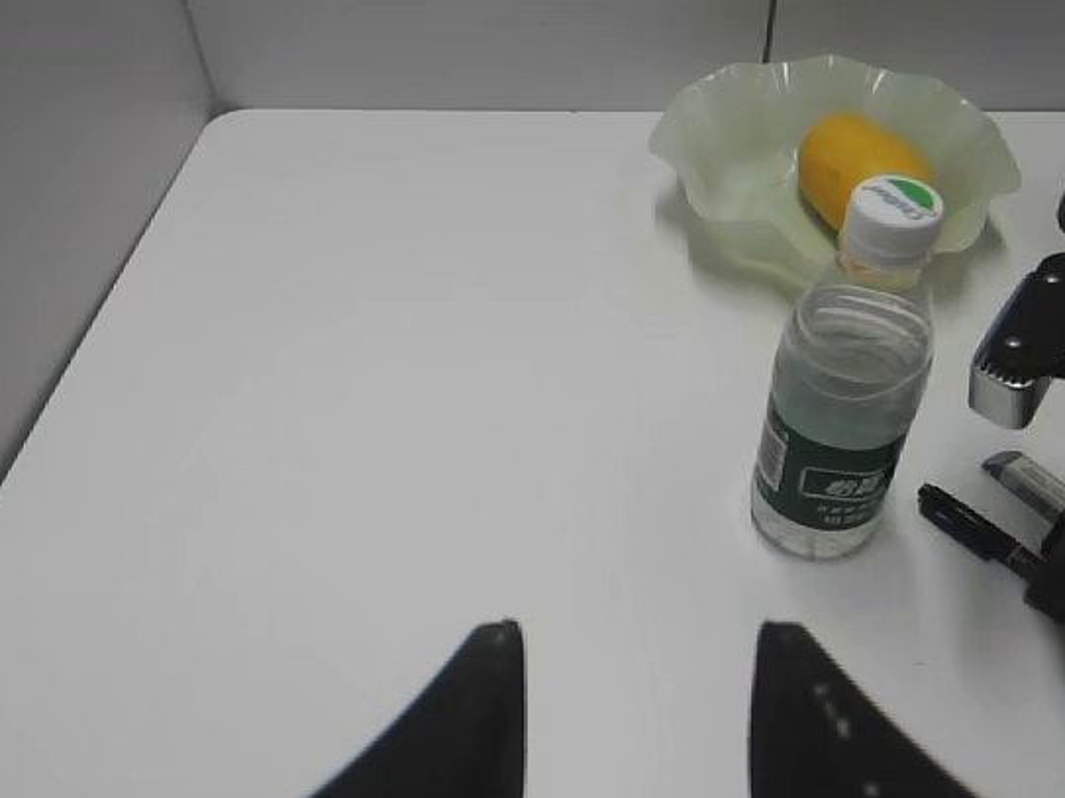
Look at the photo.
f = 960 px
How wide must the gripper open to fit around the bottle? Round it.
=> Best guess: 0.05 meters.
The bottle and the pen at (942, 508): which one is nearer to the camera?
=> The bottle, by the look of it.
